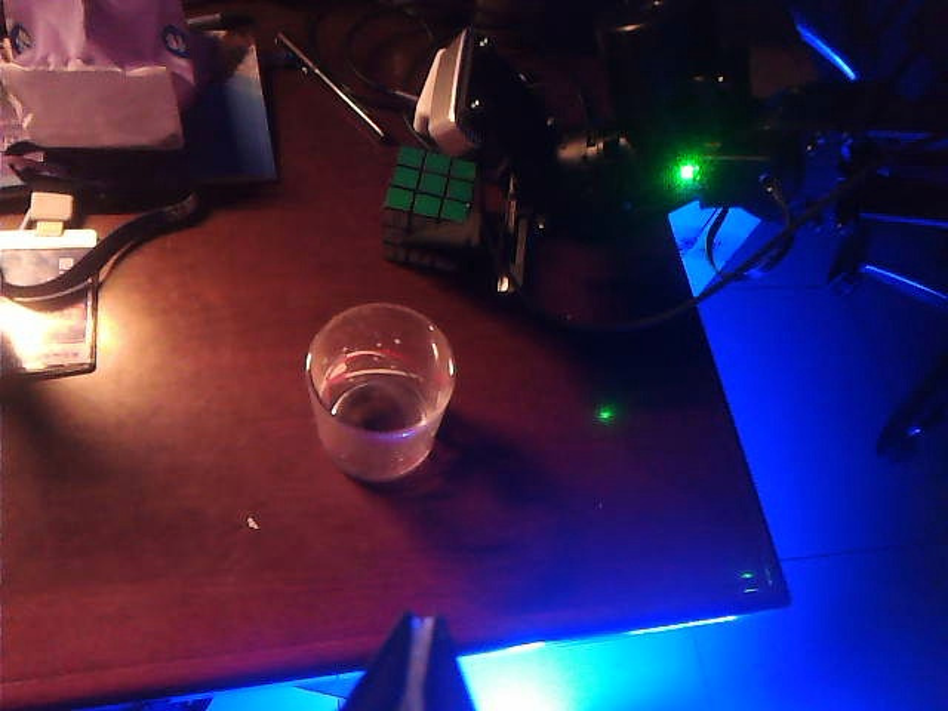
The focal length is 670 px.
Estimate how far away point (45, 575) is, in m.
0.37
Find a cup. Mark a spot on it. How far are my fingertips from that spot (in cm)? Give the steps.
Where the fingertips would meet: pixel (420, 626), depth ≈ 9.5 cm
Cup: pixel (379, 363), depth ≈ 42.9 cm
Forward = object depth − fingertip depth = 42.9 − 9.5 = 33.4 cm
Right of the fingertips ≈ -5.9 cm
Down from the fingertips ≈ -3.4 cm
Total distance = √(forward² + right² + down²) = √(33.4² + (-5.9)² + (-3.4)²) = 34.1 cm
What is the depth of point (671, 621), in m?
0.42
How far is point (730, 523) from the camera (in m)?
0.45
